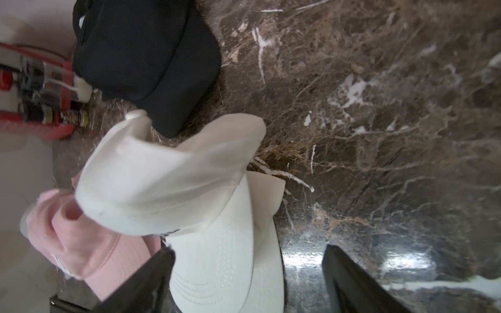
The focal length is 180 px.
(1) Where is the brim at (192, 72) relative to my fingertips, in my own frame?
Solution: 3.3 inches left, 3.0 inches up and 8.0 inches forward
